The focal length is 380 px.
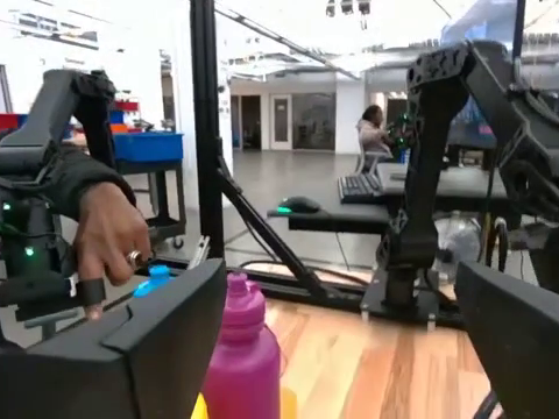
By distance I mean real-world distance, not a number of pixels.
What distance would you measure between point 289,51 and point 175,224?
9.944 feet

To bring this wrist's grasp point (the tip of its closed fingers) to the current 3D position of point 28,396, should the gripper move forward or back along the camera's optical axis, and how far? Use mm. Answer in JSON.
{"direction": "back", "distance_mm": 65}

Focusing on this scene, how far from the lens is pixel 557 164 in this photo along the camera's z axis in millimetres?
268

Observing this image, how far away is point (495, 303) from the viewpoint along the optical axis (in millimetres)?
84

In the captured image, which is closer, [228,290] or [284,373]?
[228,290]

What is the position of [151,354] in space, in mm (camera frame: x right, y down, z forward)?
(-22, 25, 68)

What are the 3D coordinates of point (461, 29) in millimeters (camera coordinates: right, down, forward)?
(552, -545, 1102)

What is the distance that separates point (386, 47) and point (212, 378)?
17.008ft

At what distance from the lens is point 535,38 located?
13.650 feet

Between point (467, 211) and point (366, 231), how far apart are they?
0.285 m

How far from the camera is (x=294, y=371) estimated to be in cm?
50.5

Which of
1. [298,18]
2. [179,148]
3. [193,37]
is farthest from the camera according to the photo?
[298,18]

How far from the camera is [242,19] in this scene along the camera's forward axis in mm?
5051

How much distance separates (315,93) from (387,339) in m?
4.968

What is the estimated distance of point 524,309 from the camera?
7.4 centimetres

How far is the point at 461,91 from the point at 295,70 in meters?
5.009

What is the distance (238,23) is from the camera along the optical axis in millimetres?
5088

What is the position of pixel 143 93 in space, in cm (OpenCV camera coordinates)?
(-163.5, -140.4, 469.7)

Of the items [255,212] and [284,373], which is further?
[255,212]

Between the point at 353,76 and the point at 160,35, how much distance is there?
243.1 cm

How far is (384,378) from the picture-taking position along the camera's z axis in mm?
485

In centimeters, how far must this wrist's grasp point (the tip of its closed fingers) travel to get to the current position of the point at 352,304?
57.4

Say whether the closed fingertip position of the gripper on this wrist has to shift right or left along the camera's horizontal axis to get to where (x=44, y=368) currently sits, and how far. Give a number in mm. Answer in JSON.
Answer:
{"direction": "left", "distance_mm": 45}

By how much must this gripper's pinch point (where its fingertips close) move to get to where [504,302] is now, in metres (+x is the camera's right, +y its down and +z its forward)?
(0.032, 0.002, -0.028)

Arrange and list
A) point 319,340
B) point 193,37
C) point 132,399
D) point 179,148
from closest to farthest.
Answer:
point 132,399
point 319,340
point 193,37
point 179,148

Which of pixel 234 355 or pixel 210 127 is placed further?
pixel 210 127

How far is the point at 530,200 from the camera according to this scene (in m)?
0.278
